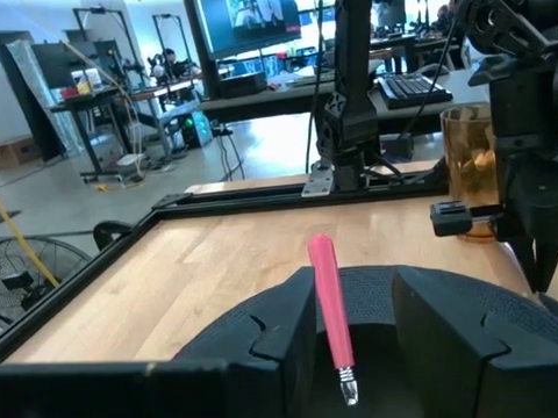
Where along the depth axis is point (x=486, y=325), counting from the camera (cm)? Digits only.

6.4

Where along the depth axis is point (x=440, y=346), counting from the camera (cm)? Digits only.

7.1

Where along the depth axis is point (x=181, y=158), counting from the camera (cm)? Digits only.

490.1

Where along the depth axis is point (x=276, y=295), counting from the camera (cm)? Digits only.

8.4

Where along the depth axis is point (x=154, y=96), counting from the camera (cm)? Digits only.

468.9

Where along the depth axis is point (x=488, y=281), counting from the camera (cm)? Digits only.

38.1

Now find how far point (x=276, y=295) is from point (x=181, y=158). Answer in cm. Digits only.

501.0

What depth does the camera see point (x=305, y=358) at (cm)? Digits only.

8.2

